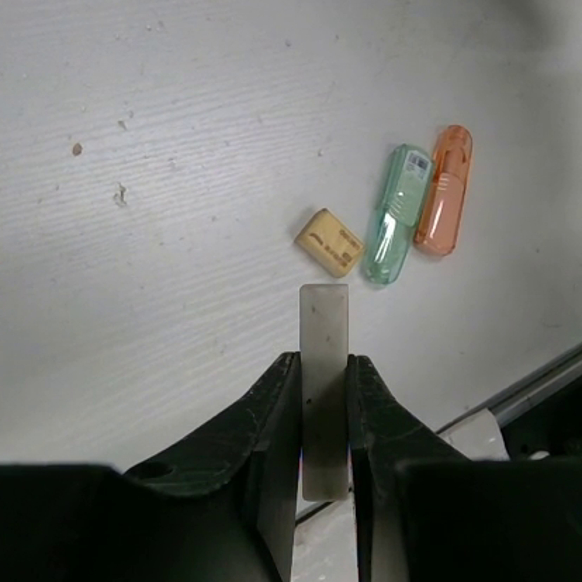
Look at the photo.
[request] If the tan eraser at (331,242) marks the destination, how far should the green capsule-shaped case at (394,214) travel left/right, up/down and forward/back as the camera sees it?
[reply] left: 36 millimetres, down: 18 millimetres and back: 20 millimetres
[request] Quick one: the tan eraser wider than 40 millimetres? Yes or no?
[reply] no
